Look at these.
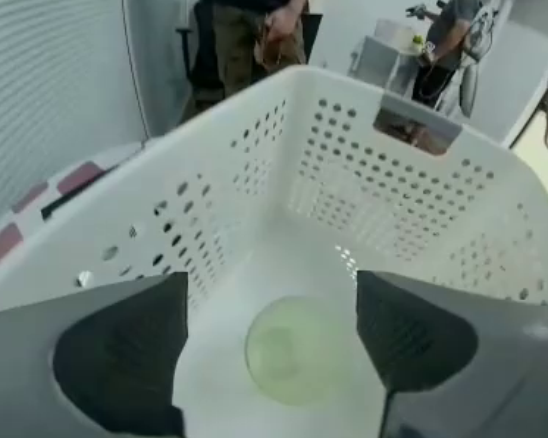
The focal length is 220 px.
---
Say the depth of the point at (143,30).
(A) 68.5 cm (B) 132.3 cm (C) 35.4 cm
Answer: (A) 68.5 cm
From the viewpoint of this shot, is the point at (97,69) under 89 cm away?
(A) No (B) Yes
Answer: (B) Yes
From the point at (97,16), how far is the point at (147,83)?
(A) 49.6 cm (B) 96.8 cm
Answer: (A) 49.6 cm
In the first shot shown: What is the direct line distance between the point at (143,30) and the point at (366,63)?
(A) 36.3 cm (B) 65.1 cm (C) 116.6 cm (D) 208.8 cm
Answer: (D) 208.8 cm
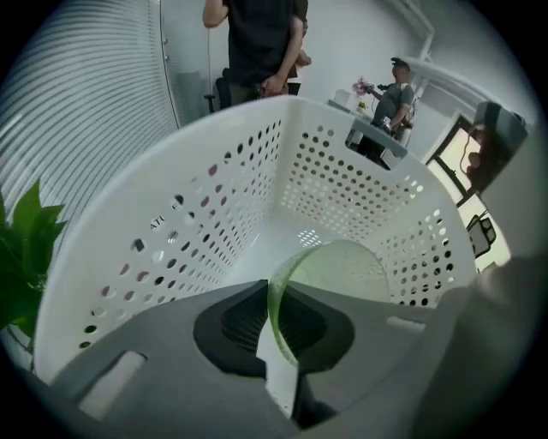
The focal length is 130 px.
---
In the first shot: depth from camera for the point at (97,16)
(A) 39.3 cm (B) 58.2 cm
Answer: (A) 39.3 cm
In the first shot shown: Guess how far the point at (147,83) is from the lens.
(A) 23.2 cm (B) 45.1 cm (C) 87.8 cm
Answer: (C) 87.8 cm
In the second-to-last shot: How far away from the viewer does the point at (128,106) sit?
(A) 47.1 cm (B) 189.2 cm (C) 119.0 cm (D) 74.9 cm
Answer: (D) 74.9 cm
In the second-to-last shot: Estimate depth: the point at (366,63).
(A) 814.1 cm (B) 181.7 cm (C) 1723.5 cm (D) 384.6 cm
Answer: (B) 181.7 cm
